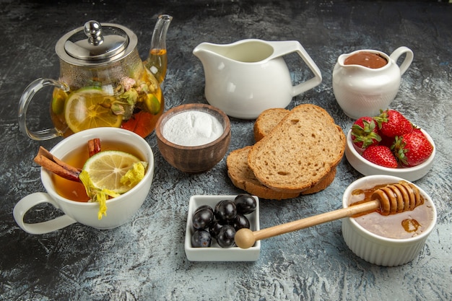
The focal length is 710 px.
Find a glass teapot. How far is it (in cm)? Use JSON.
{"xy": [103, 82], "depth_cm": 68.1}
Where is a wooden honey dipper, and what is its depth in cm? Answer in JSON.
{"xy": [377, 203], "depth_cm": 60.1}
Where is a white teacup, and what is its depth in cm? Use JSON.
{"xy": [84, 208], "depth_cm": 59.4}
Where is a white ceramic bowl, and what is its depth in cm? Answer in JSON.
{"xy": [378, 242], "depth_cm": 59.1}
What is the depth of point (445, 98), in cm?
79.5
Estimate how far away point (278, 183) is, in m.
0.655
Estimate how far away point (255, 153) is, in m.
0.681
